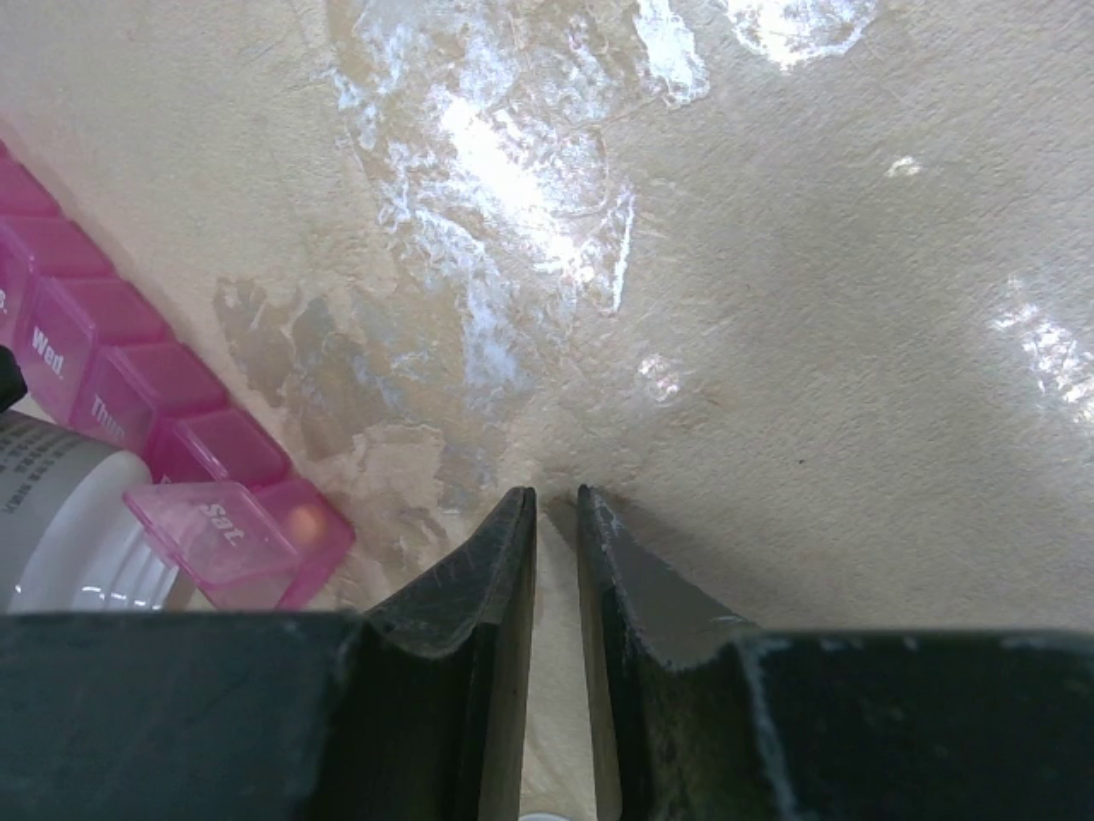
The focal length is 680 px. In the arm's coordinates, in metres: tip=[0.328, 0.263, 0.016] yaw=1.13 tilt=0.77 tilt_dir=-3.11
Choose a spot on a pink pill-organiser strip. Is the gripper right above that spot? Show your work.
Pink pill-organiser strip: at (105, 363)
Spot straight below the gripper: (564, 494)
Gap right in the picture ≈ -0.126 m
Gap up in the picture ≈ 0.026 m
Picture right, in the arm's axes = (cos(yaw), sin(yaw)) = (cos(1.13), sin(1.13)) = (0.427, 0.904)
Picture up, in the arm's axes = (-sin(yaw), cos(yaw)) = (-0.904, 0.427)
Move = gap right · picture right + gap up · picture up = -0.126 · (0.427, 0.904) + 0.026 · (-0.904, 0.427) = (-0.077, -0.103) m
New position = tip + move = (0.328, 0.263) + (-0.077, -0.103) = (0.251, 0.160) m
Length of the move = √((-0.077)² + (-0.103)²) = 0.129 m
Lined up (within 0.02 m)? 0.129 ≥ 0.02, so no
